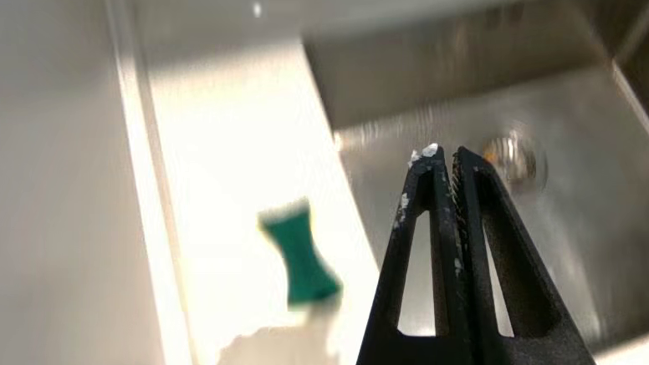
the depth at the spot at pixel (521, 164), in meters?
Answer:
It's 0.725 m away.
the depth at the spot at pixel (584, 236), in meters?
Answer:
It's 0.679 m away.
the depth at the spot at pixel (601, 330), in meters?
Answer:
It's 0.622 m away.
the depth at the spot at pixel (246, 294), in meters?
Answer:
It's 0.455 m away.
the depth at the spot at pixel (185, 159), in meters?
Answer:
It's 0.511 m away.
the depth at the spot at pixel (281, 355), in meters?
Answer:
It's 0.432 m away.
